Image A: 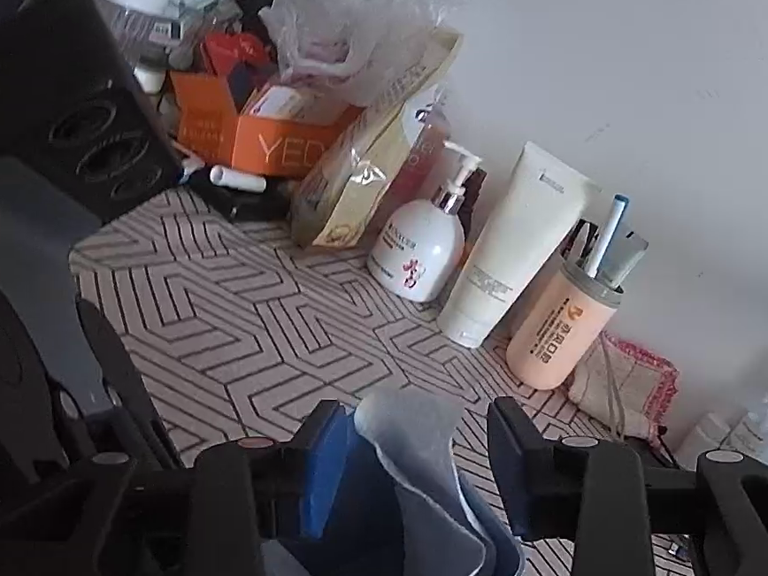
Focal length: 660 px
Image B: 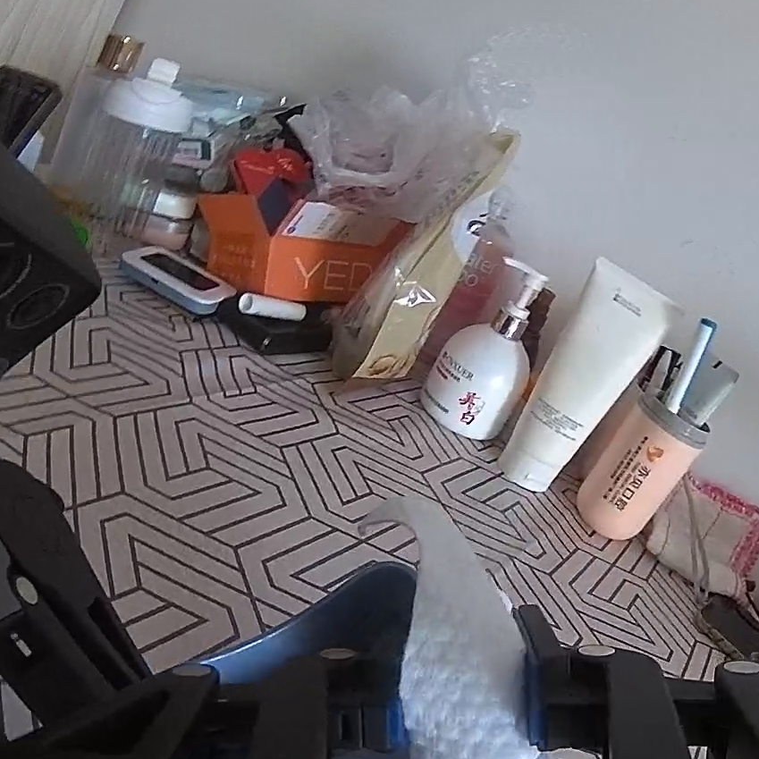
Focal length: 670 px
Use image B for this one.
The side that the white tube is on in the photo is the right.
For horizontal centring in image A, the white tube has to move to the left.
